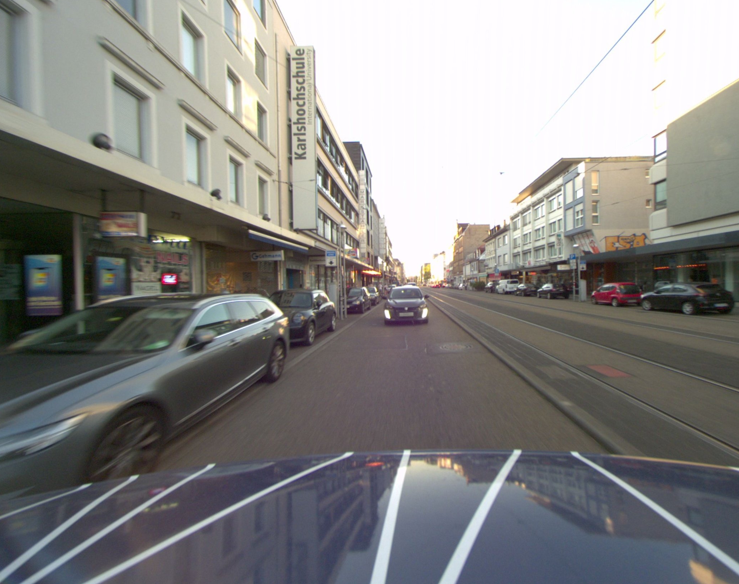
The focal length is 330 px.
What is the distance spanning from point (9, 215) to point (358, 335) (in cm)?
800

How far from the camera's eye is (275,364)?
18.4 ft

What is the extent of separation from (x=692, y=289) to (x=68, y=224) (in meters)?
21.2

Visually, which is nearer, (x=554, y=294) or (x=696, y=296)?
(x=696, y=296)

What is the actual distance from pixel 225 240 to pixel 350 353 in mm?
5914

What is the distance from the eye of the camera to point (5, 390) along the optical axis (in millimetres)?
2832

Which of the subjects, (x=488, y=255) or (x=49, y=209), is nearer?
(x=49, y=209)

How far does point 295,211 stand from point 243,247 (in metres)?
6.77

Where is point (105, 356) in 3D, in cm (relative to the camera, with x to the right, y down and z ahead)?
(-325, 79, 451)

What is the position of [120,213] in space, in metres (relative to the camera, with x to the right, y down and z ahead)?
(-5.60, -1.81, 8.17)

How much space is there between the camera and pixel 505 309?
17.2 metres

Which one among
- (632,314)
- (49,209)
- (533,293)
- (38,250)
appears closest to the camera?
(49,209)

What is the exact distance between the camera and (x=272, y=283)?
1667 cm

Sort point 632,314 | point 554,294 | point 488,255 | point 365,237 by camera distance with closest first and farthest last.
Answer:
point 632,314 < point 554,294 < point 365,237 < point 488,255

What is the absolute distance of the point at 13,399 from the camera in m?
2.64

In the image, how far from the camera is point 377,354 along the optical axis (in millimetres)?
7990

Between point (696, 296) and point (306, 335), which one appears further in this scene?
point (696, 296)

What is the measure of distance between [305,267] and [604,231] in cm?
2700

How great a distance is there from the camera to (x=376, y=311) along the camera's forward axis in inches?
807

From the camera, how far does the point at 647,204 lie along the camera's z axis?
27.3 metres

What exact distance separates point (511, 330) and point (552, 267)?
90.4 ft

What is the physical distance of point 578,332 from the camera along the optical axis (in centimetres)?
927

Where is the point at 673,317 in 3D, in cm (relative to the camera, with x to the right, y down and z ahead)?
(1379, 118, 1326)
